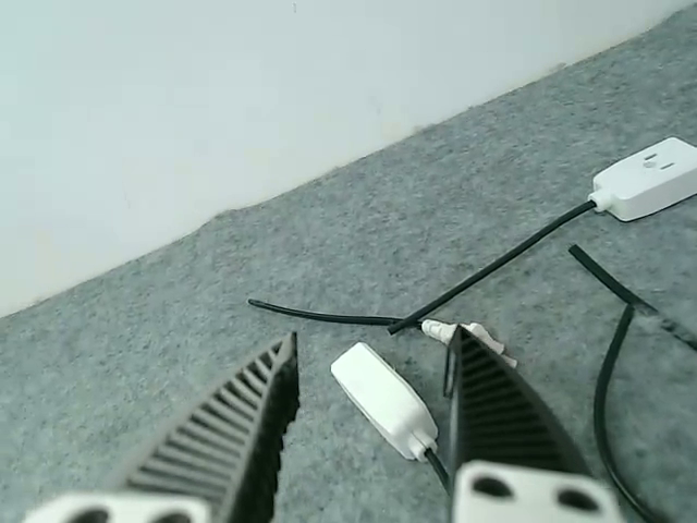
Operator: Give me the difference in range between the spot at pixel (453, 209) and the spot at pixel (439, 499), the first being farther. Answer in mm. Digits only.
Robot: 130
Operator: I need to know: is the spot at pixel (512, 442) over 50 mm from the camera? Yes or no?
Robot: Yes
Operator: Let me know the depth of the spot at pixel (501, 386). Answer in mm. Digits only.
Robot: 103
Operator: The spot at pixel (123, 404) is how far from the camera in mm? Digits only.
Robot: 310
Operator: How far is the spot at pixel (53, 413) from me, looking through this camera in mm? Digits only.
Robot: 331
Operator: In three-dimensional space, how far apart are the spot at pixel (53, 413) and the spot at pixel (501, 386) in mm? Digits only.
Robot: 332
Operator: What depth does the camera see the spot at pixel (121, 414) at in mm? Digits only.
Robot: 305
